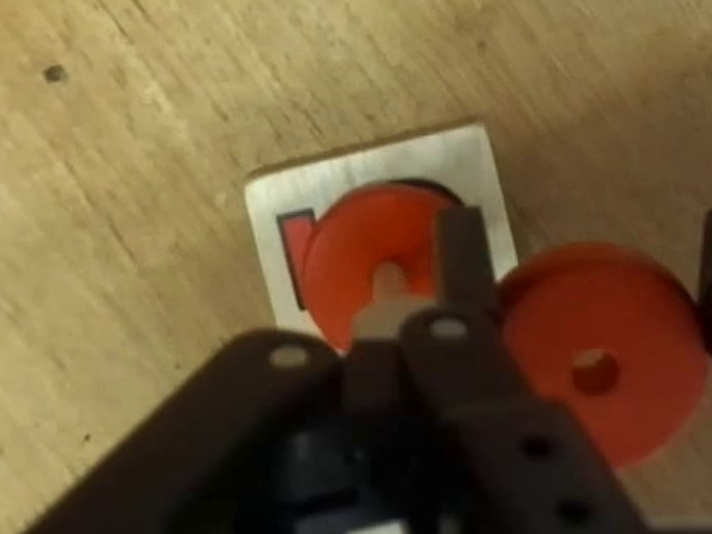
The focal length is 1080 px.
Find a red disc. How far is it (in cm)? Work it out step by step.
Pixel: (597, 306)
Edge pixels: (531, 260), (687, 416)
Span in pixels = √((687 - 531)² + (416 - 260)²) = 221 px
Physical span ≈ 3.3 cm
Depth = focal length · physical span / span in pixels = 1080 · 3.3 / 221 = 16.1 cm
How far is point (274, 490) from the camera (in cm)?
11.1
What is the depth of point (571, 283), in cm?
16.0
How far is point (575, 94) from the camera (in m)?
0.24
